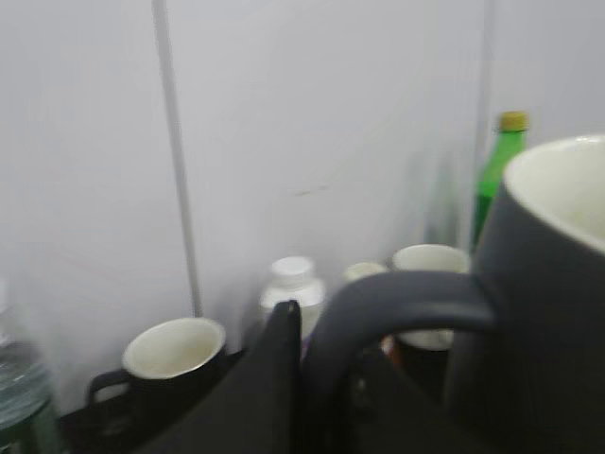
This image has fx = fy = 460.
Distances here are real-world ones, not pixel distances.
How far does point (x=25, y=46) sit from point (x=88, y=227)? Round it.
about 16 centimeters
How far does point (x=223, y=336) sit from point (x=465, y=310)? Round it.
about 36 centimeters
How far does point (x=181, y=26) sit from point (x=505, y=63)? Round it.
about 43 centimeters
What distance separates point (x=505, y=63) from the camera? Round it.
about 62 centimeters
